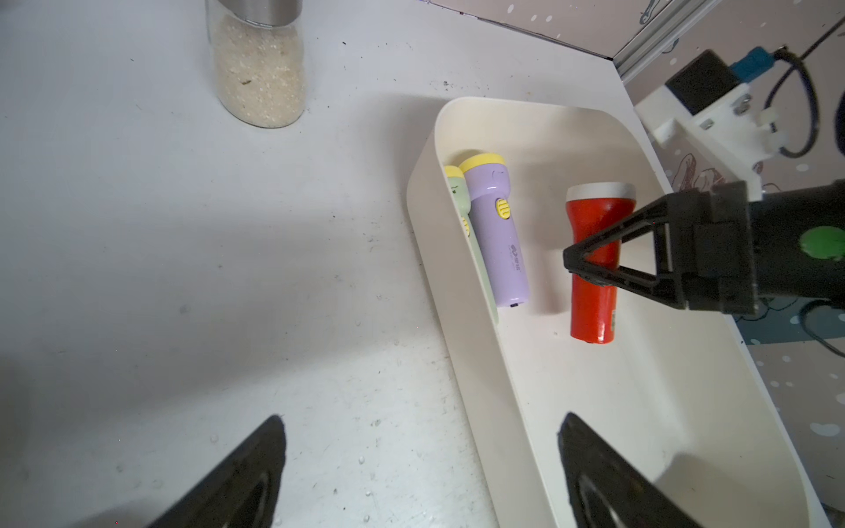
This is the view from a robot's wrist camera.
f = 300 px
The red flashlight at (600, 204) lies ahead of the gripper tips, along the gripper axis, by 15.8 cm.
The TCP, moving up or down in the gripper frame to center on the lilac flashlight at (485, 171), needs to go 3.7 cm up.
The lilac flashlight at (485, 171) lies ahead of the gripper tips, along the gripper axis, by 18.8 cm.
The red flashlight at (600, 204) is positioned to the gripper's right.
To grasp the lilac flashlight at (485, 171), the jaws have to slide right.
